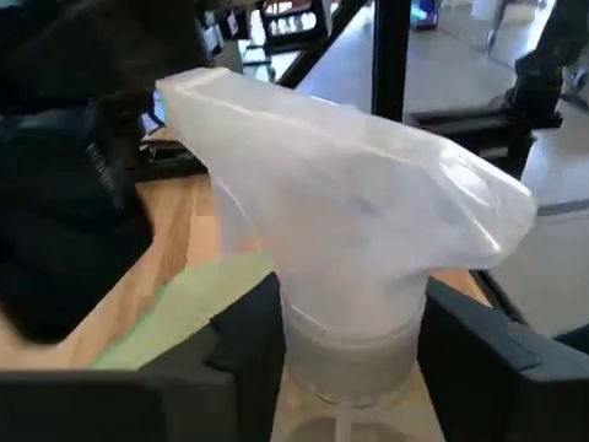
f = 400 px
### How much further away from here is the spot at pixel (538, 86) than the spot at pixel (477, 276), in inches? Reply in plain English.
Approximately 6.7 in.

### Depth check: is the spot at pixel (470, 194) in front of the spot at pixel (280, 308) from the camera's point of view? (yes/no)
yes

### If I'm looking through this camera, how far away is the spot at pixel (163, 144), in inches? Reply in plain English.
23.2 in from the camera.

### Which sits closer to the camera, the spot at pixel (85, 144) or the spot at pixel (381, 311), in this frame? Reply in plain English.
The spot at pixel (381, 311) is nearer.

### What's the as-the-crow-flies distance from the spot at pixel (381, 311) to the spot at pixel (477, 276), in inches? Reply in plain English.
I get 13.0 in.

